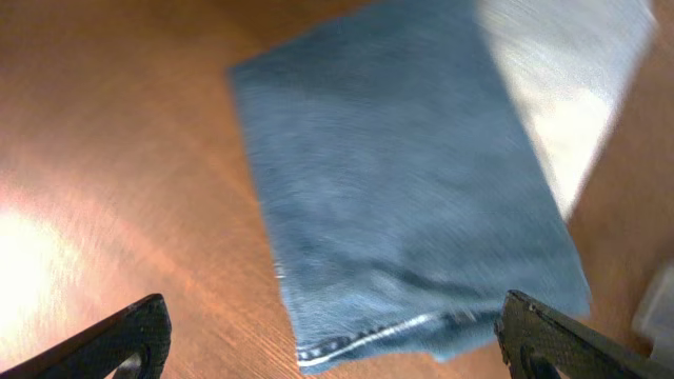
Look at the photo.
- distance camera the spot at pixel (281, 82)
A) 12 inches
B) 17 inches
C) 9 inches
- C) 9 inches
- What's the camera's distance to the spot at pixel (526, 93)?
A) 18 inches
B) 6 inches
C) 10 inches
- C) 10 inches
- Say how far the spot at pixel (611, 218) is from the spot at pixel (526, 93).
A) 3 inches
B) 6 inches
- B) 6 inches
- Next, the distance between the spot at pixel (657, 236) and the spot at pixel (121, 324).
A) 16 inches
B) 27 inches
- A) 16 inches
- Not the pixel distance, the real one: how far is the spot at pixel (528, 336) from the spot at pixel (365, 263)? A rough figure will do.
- 5 inches
